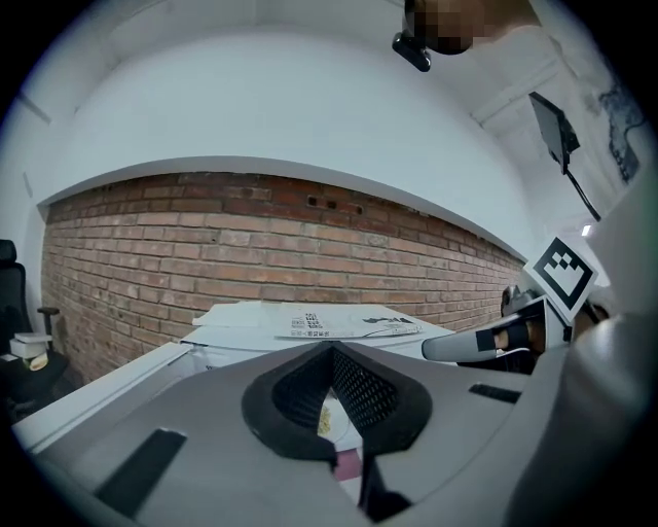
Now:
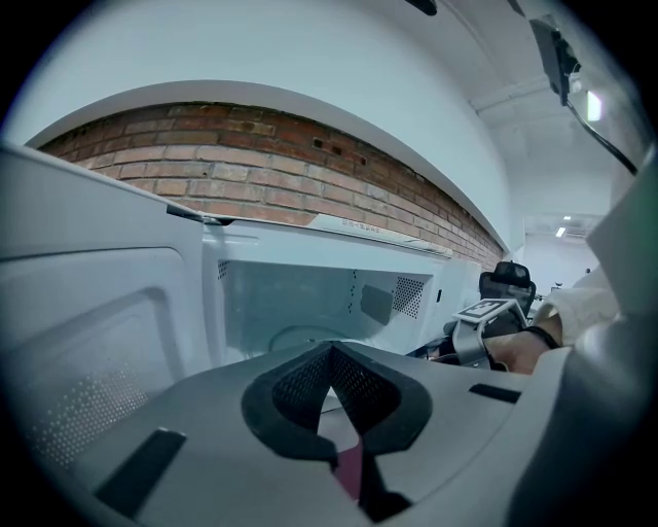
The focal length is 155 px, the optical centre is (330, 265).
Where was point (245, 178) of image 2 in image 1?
[247, 243]
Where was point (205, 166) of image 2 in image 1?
[213, 233]
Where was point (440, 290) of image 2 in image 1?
hidden
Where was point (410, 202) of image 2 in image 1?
[414, 242]
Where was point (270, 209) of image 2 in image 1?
[271, 270]
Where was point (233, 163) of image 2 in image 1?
[237, 229]
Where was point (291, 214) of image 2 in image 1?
[290, 273]
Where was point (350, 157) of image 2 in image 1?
[345, 209]
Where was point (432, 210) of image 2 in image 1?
[440, 245]
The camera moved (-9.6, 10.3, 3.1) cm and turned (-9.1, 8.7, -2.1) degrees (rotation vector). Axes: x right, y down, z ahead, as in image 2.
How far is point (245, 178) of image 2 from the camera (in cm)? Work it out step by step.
In image 1: (247, 243)
Lens distortion: too large to triangulate
Depth ≈ 40.7 cm
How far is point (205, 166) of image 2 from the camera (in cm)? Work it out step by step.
In image 1: (213, 233)
Lens distortion: too large to triangulate
Depth ≈ 35.0 cm
